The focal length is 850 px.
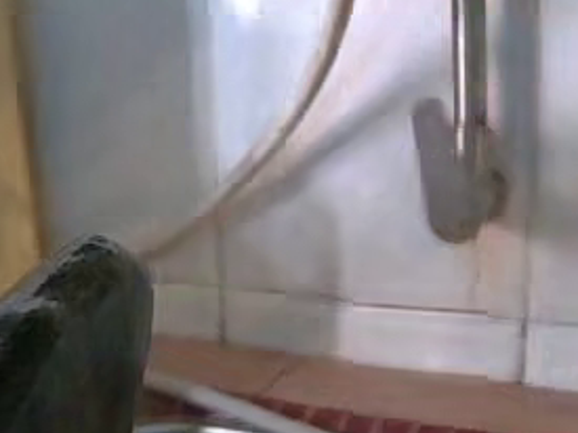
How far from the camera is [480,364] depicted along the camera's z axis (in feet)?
1.565

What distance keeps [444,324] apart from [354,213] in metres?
0.082

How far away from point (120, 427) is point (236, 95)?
1.399ft

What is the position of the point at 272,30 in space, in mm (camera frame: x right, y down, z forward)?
(-9, -106, 490)

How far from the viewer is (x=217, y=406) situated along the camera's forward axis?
45.3 centimetres

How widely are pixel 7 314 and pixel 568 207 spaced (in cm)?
40.3

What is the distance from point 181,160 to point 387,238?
5.41 inches

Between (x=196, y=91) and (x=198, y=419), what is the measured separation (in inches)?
7.57

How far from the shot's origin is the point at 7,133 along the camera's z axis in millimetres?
522

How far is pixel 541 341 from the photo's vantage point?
0.460 m

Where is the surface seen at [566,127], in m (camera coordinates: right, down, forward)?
(0.143, -0.046, 0.434)

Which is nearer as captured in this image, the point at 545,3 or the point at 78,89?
the point at 545,3

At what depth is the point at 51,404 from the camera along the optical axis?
7.3 cm

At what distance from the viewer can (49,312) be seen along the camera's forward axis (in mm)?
78

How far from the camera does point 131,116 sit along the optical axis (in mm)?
538

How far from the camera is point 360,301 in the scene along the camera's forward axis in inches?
19.70

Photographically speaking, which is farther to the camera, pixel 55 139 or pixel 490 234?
pixel 55 139

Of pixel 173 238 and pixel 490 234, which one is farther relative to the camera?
pixel 173 238

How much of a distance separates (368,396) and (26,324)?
406mm

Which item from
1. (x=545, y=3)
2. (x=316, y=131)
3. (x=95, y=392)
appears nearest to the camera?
(x=95, y=392)

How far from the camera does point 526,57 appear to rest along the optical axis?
43.5cm

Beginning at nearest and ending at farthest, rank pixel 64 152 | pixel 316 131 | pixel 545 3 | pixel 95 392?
pixel 95 392
pixel 545 3
pixel 316 131
pixel 64 152

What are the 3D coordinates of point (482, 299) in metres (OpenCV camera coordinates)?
(0.108, 0.047, 0.470)
